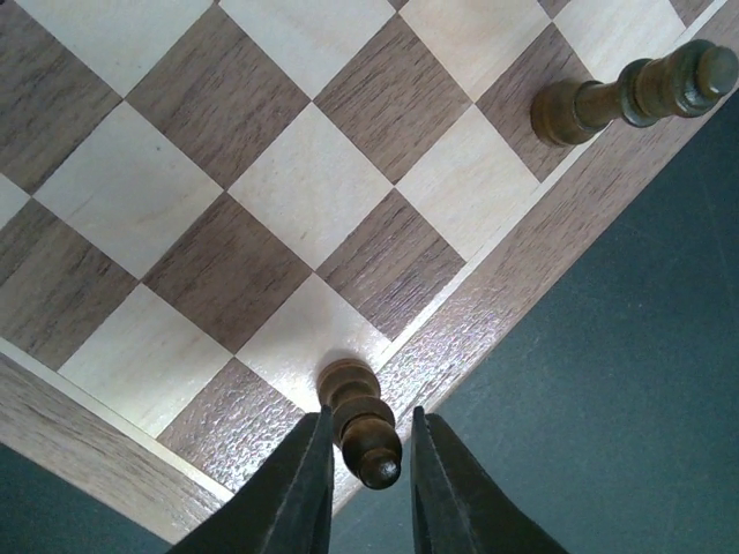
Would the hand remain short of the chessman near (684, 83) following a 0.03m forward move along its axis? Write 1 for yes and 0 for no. 0
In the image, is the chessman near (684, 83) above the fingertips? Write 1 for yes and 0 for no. 1
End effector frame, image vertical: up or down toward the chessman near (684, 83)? up
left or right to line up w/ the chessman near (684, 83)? right
